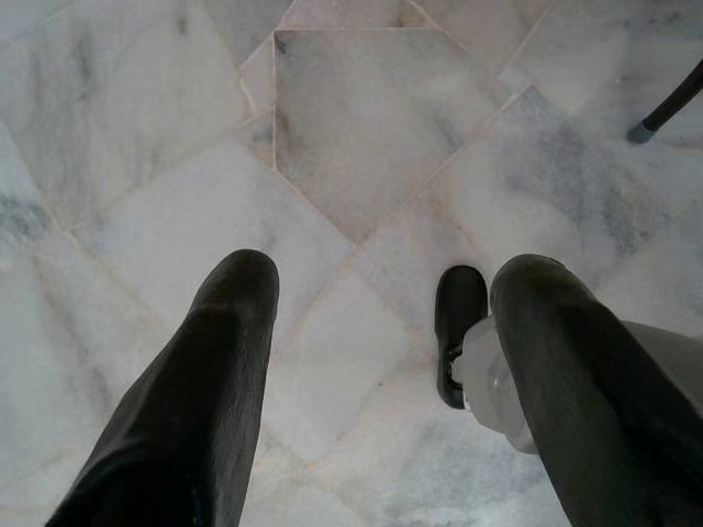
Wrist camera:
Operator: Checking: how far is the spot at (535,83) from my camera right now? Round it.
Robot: 63cm
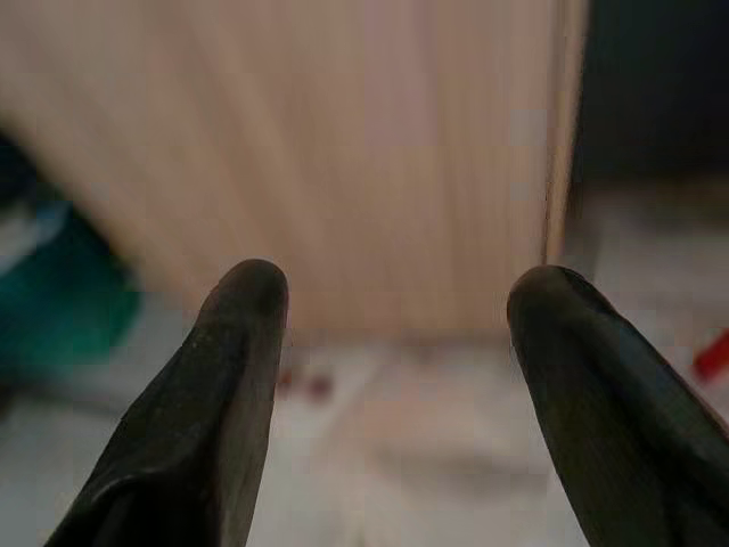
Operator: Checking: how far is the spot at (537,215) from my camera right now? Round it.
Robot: 55cm
